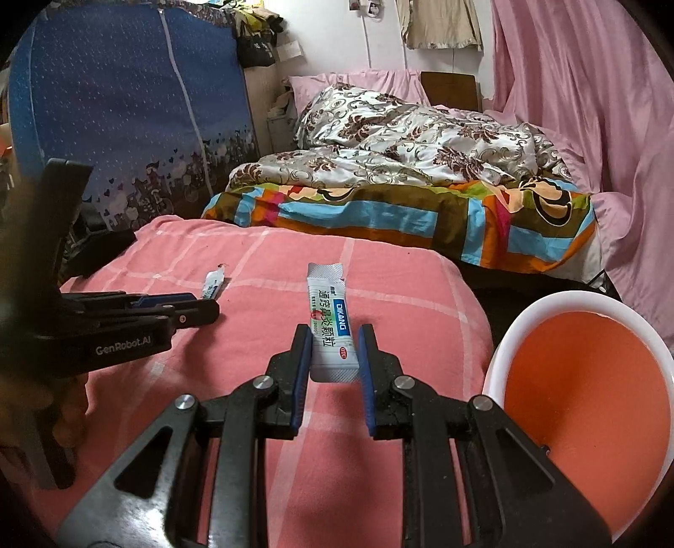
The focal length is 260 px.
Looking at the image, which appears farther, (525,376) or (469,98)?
(469,98)

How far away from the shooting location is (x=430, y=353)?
0.497 ft

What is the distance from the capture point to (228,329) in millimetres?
171

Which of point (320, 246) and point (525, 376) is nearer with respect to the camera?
point (525, 376)

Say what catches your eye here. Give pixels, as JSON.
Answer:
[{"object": "orange bin", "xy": [590, 404]}]

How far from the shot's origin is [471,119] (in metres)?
1.224

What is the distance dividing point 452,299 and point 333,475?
0.166 meters

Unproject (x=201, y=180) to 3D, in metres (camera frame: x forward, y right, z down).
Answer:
(1.173, -0.675, -0.452)

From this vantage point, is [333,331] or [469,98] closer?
[333,331]

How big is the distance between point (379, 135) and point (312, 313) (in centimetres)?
102.5

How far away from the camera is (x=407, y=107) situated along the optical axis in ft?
3.393

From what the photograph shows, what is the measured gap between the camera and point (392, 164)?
0.702 m

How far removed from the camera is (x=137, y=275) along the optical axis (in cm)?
26.0

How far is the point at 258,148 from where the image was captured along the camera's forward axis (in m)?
1.817

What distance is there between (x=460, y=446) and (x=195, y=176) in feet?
4.543

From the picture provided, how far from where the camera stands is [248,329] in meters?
0.170

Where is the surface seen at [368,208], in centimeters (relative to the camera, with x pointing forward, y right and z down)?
(56.5, 8.3, -13.2)

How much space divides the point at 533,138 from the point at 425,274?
0.935 metres
